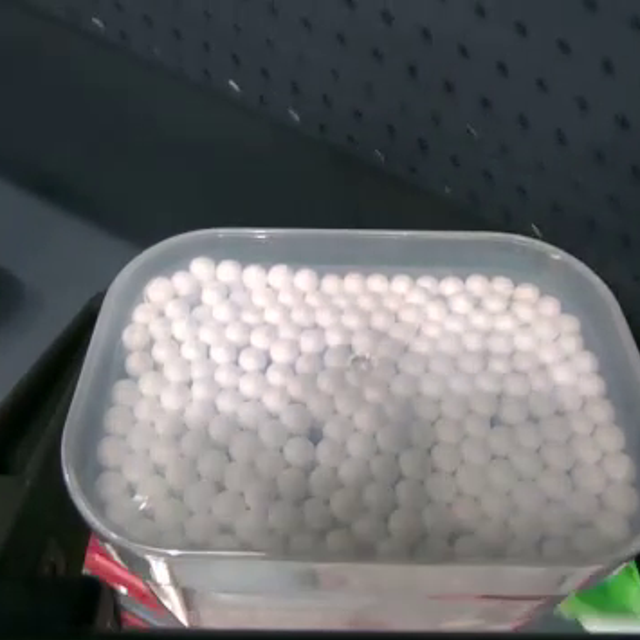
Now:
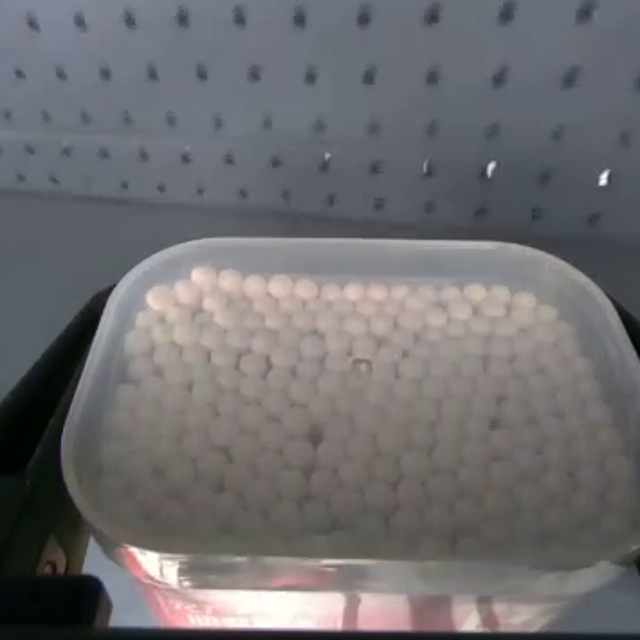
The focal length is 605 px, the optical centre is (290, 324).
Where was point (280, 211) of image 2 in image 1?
[221, 97]
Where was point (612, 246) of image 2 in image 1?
[415, 191]
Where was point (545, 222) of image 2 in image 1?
[381, 162]
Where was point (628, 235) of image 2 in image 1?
[425, 186]
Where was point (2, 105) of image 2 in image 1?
out of view
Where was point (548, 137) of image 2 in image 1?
[393, 104]
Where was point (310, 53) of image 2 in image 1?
out of view
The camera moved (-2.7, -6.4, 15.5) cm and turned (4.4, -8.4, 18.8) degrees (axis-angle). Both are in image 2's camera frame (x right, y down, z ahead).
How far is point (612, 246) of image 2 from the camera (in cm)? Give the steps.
Same point in image 1: (415, 191)
Lens distortion: small
Corrected for the turn = (415, 191) rotated by (-4.4, 8.4, -18.8) degrees = (463, 186)
Disparity in x = 463 - 612 = -149 px
Pixels from centre = 463 - 290 = 173 px
Depth = (focal length * move right - pixels from centre * move ahead) / disparity = (605 * (-2.7) - 173 * 15.5) / (-149) = (-1633.5 - 2681.5) / (-149) = -4315 / (-149) = 29.0 cm
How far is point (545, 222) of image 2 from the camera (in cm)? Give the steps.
Same point in image 1: (381, 162)
Lens distortion: small
Corrected for the turn = (381, 162) rotated by (-4.4, 8.4, -18.8) degrees = (419, 171)
Disparity in x = 419 - 545 = -126 px
Pixels from centre = 419 - 290 = 129 px
Depth = (focal length * move right - pixels from centre * move ahead) / disparity = (605 * (-2.7) - 129 * 15.5) / (-126) = (-1633.5 - 1999.5) / (-126) = -3633 / (-126) = 28.8 cm
